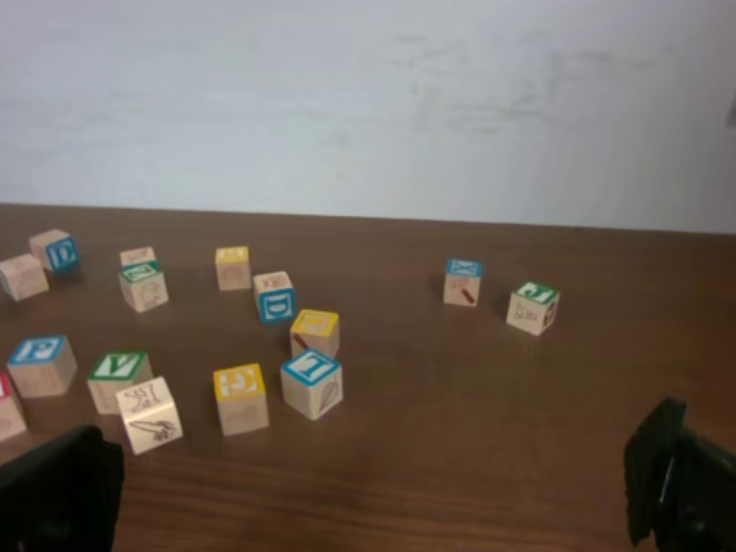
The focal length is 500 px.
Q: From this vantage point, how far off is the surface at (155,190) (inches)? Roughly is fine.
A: Roughly 25 in.
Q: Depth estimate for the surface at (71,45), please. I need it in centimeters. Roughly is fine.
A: Its depth is about 56 cm.
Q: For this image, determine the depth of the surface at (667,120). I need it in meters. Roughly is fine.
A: The surface at (667,120) sits about 0.56 m away.
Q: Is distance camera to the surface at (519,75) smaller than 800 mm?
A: Yes
